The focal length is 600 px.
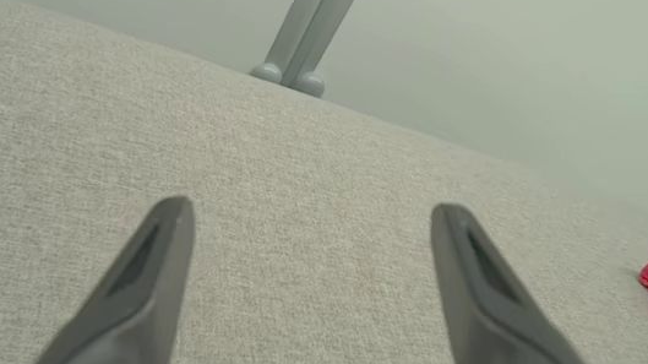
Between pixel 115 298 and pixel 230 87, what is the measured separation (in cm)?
27.3

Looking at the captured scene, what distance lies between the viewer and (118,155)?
0.810 ft

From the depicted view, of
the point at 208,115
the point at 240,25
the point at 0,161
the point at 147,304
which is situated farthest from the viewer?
the point at 240,25

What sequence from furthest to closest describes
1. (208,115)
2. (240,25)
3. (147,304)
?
(240,25)
(208,115)
(147,304)

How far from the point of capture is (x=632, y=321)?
0.35m

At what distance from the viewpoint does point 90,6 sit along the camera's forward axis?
0.58m

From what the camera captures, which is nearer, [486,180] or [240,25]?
[486,180]

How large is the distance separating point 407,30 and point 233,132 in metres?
0.45

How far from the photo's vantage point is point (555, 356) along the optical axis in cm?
7.8

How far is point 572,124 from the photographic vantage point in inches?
33.26

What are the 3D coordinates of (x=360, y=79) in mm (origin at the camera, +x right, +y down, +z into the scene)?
(44, -124, 735)

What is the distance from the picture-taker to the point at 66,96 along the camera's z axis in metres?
0.26

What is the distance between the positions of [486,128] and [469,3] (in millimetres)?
188

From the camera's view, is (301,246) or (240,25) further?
(240,25)

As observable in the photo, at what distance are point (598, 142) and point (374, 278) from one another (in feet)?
2.37

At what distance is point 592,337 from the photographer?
319mm

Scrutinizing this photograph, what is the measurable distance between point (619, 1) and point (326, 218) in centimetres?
61.8

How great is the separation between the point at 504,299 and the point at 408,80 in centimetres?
67.9

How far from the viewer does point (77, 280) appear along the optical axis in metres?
0.19

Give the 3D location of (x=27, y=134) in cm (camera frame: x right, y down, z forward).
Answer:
(-11.7, -1.9, 23.1)

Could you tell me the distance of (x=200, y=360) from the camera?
19.2 cm

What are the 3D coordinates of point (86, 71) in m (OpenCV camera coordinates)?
(-0.115, -0.053, 0.285)
